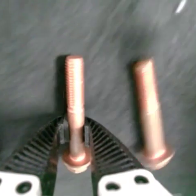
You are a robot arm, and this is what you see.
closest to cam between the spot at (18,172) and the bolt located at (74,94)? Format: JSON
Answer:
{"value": "spot at (18,172)"}
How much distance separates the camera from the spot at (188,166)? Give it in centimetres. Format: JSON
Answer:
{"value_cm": 17.5}
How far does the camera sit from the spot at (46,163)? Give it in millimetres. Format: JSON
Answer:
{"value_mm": 83}
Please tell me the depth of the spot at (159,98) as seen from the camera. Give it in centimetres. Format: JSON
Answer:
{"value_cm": 13.2}
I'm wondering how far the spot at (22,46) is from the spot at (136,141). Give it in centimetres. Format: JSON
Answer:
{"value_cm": 10.9}
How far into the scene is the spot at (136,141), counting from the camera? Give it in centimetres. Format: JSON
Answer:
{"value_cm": 15.1}
